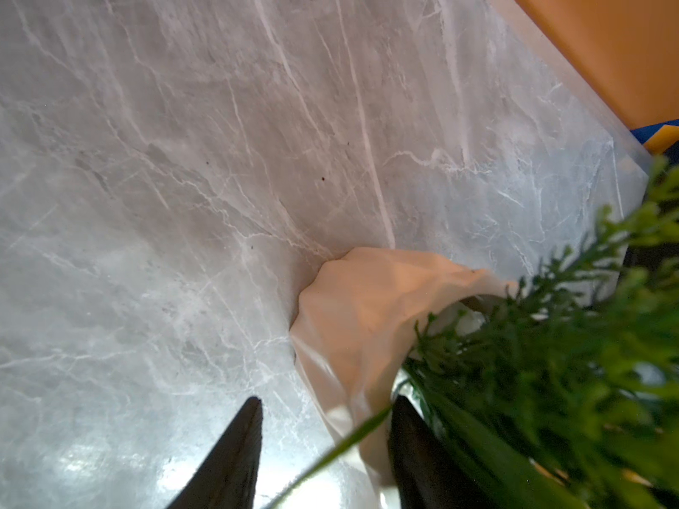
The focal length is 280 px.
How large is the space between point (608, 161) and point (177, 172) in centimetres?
33.0

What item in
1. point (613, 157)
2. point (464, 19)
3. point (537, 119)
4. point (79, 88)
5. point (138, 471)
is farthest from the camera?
point (613, 157)

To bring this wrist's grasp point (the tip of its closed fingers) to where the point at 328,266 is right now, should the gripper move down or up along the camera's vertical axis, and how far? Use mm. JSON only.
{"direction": "up", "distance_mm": 43}

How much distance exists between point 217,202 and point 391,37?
5.12 inches

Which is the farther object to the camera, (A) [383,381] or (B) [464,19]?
(B) [464,19]

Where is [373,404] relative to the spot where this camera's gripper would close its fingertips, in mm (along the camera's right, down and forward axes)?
(14, -6, -8)

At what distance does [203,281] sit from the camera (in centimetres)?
13.4

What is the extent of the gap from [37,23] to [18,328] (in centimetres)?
11.1

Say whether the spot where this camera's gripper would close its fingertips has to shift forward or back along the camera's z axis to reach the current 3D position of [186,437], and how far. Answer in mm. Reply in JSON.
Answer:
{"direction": "forward", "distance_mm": 42}

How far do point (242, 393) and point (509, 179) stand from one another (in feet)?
0.707

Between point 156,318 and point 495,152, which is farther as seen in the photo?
point 495,152

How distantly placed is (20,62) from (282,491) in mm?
219

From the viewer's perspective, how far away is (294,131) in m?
0.144

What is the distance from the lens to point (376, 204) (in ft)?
0.546

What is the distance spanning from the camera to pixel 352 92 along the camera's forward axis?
155 millimetres

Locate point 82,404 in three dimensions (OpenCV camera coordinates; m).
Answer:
(-0.111, 0.061, 0.120)

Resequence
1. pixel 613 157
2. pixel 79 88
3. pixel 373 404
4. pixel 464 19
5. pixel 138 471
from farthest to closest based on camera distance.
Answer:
pixel 613 157 → pixel 464 19 → pixel 138 471 → pixel 79 88 → pixel 373 404

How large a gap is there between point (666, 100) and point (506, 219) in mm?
199

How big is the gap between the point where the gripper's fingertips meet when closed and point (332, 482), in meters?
0.109

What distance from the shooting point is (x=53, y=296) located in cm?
11.2

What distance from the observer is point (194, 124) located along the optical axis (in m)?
0.126

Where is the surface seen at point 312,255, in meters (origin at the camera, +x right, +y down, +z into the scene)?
(-0.015, 0.000, 0.154)

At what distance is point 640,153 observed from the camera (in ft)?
0.886

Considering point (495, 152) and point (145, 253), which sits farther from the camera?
point (495, 152)

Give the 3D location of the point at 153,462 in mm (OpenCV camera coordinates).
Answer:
(-88, 92, 133)

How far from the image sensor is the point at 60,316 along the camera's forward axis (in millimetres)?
114

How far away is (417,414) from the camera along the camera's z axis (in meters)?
0.084
